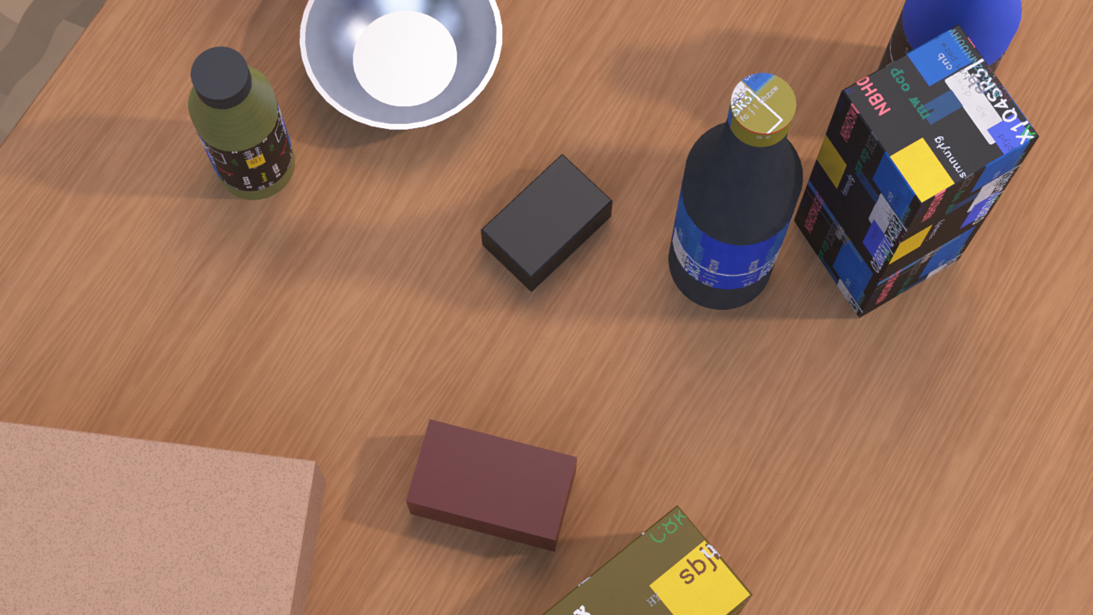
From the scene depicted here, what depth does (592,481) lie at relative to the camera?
1072mm

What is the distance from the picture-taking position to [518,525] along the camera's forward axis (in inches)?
40.47

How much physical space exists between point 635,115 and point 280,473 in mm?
301

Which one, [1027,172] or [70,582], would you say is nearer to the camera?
[70,582]

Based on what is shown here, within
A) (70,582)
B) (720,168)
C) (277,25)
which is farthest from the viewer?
(277,25)

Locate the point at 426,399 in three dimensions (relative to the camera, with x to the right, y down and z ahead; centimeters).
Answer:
(-6.7, 5.2, 108.6)

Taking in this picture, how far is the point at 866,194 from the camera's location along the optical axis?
97.8 cm

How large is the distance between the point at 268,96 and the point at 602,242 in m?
0.21

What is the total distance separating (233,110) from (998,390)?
45.1 cm

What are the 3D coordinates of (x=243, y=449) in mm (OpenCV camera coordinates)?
(-169, 79, 1077)

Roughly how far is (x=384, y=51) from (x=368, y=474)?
0.832ft

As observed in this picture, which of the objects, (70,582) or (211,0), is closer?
(70,582)

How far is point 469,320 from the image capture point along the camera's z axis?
1.10 meters

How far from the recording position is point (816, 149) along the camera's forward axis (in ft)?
3.70

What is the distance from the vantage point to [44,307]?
110.1 cm

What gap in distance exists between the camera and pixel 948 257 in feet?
3.55

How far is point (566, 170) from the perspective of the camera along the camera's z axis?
43.10 inches
